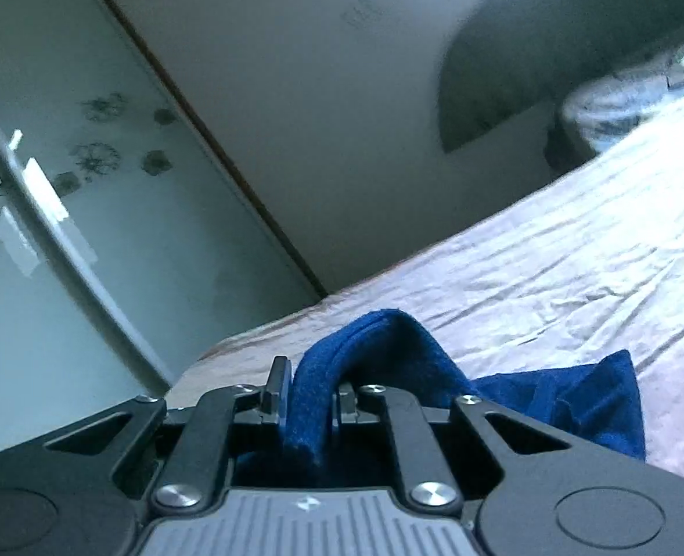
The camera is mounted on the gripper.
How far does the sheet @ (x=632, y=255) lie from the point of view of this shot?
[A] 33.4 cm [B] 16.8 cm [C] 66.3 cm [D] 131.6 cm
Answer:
A
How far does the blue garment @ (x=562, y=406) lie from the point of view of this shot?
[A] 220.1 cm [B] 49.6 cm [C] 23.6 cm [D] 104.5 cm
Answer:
C
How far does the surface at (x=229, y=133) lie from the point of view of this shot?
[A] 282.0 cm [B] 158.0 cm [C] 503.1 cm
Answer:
B
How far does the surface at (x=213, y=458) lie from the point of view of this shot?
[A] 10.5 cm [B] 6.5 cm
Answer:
B
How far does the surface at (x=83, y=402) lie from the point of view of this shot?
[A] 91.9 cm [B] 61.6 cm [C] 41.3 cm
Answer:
A
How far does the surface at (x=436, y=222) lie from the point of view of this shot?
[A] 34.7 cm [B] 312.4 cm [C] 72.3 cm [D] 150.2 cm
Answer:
D
